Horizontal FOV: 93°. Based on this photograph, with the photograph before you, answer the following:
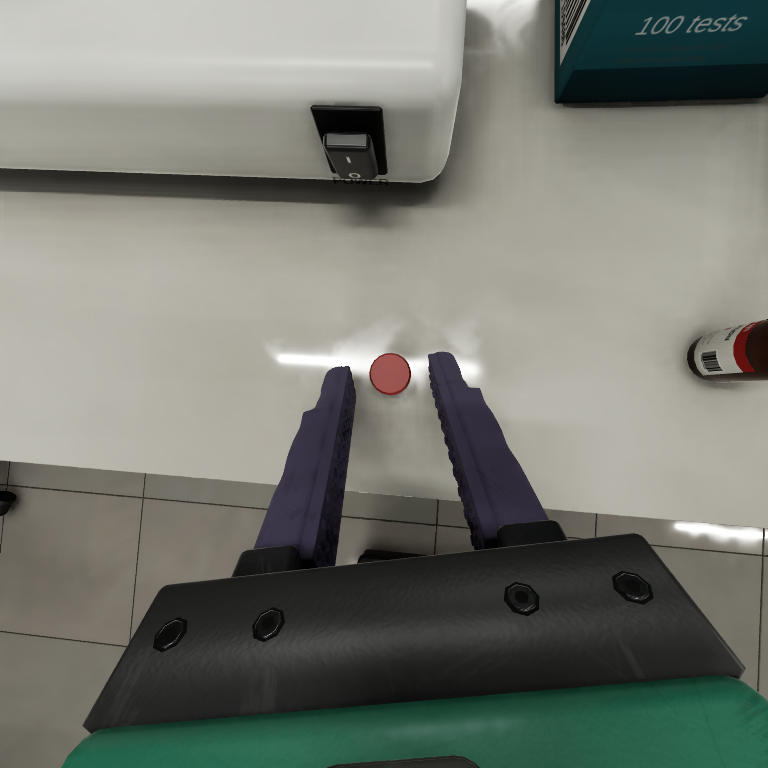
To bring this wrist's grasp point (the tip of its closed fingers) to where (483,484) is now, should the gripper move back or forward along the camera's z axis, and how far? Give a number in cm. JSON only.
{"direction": "back", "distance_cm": 8.2}

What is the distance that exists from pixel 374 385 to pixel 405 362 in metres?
0.018

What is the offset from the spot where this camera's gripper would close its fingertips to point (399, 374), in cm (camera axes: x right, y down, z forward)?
(0.4, -0.1, 0.3)

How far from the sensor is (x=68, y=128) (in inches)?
5.93

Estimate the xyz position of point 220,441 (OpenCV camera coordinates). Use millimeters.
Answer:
(-85, 30, 189)

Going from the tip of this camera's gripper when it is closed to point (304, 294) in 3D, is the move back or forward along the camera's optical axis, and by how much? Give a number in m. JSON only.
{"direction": "forward", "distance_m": 0.021}

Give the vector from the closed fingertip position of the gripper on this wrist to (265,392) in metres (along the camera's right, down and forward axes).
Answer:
(-0.064, 0.008, 0.020)

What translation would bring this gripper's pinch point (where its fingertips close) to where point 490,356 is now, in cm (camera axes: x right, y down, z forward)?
(5.0, -1.0, 1.4)

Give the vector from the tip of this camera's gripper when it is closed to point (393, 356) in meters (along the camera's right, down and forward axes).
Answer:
(0.001, -0.009, 0.003)

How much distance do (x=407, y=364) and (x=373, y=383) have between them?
0.018 meters

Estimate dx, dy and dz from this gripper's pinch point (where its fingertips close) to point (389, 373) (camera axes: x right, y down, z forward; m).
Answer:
(-0.001, -0.001, 0.003)

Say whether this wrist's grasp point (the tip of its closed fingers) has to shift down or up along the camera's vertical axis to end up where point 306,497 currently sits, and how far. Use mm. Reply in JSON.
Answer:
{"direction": "down", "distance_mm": 32}

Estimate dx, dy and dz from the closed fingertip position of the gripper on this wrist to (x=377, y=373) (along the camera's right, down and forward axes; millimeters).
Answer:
(-6, -1, 3)

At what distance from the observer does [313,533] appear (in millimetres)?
82

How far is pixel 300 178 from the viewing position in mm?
177

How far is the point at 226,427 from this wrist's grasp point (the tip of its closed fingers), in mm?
91

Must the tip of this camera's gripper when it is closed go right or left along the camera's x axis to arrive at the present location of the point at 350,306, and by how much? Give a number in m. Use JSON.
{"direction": "left", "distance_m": 0.020}

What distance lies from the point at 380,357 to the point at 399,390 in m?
0.018

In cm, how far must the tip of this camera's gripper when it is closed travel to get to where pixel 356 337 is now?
3.2

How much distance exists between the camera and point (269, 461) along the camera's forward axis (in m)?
0.187
